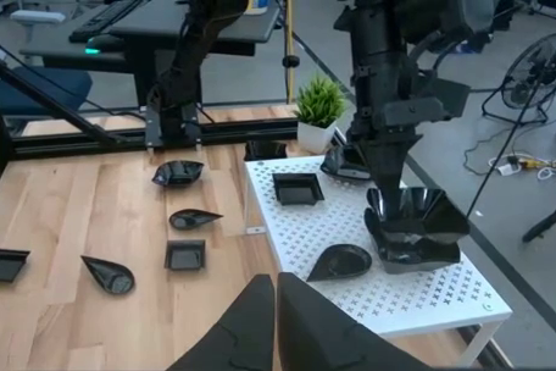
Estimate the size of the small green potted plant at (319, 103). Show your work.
Physical size ~ 14.8 cm
Endpoints: (302, 147), (329, 80)
Size in pixels = sqrt((329 - 302)**2 + (147 - 80)**2) = 72 px
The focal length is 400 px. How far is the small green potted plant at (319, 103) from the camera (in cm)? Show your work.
Depth = focal length * physical size / size in pixels = 400 * 14.8 / 72 = 82.2 cm
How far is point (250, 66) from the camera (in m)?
3.490
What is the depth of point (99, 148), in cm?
86.8
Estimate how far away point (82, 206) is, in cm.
73.4
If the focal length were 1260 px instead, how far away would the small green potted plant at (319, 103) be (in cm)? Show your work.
Depth = focal length * physical size / size in pixels = 1260 * 14.8 / 72 = 259.0 cm
